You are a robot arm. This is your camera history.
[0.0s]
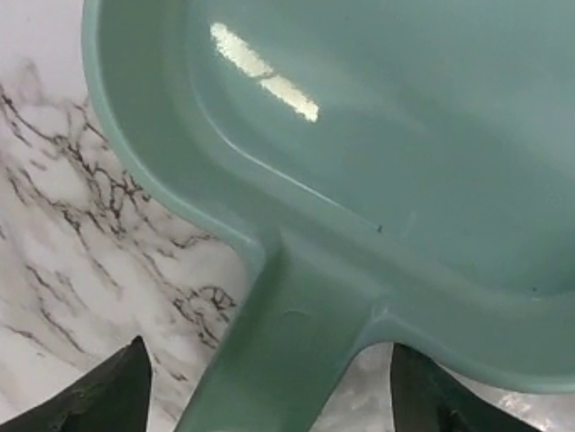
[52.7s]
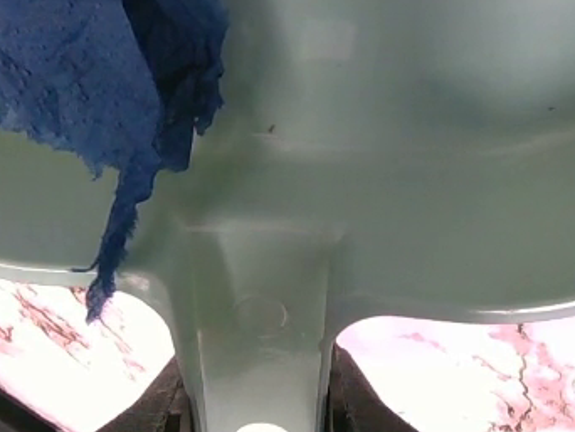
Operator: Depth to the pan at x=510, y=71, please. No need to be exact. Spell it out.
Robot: eleven centimetres
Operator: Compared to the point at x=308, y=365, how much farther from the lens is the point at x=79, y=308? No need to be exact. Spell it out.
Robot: eight centimetres
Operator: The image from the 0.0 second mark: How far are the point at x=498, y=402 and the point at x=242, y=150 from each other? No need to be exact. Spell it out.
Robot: nine centimetres
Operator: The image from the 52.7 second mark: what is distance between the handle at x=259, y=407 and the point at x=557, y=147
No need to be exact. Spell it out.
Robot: seven centimetres
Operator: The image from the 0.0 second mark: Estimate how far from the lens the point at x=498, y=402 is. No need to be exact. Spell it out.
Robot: seventeen centimetres
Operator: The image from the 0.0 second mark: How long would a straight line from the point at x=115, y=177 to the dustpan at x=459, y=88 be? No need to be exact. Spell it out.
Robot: nine centimetres
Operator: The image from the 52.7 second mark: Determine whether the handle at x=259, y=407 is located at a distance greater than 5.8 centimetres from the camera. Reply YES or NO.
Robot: YES
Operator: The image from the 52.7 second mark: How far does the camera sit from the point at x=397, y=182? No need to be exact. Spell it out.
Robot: twelve centimetres
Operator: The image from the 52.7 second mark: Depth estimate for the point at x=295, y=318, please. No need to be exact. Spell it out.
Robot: eleven centimetres
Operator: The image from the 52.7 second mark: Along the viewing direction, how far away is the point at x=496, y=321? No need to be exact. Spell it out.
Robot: ten centimetres
